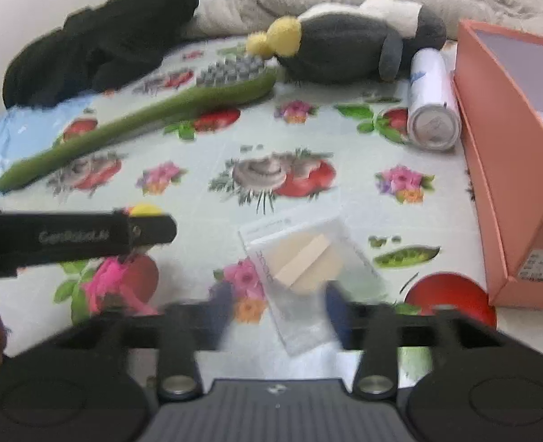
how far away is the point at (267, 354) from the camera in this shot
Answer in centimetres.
20.6 cm

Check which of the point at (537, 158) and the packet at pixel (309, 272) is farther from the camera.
the packet at pixel (309, 272)

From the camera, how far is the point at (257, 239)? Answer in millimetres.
275 mm

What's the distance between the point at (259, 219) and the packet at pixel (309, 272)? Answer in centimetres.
7.2 cm

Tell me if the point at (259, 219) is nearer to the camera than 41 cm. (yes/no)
yes

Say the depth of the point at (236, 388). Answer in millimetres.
62 mm

